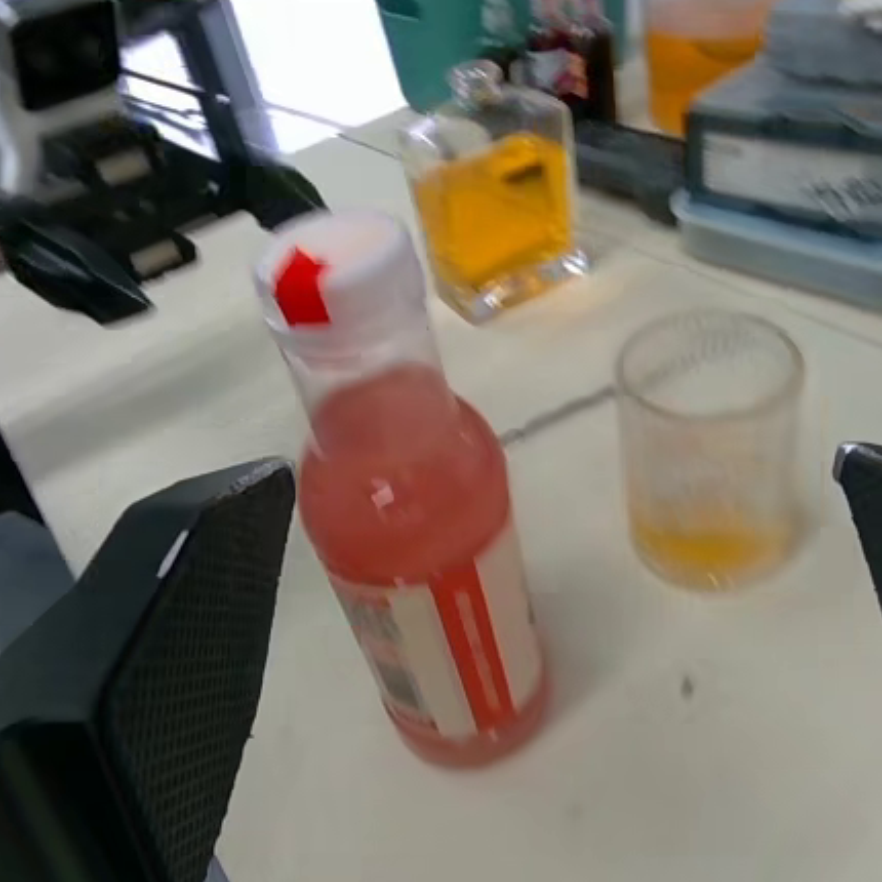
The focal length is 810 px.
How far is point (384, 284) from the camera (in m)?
0.19
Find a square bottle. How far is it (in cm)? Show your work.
Pixel: (497, 193)
Edge pixels: (465, 65), (530, 298)
Apparent size = √((530 - 465)² + (298 - 65)²) = 242 px
True size ≈ 14.3 cm
Distance from the camera = focal length × true size / apparent size = 810 × 14.3 / 242 = 47.9 cm
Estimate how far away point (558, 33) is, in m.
0.65
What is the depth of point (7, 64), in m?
0.28
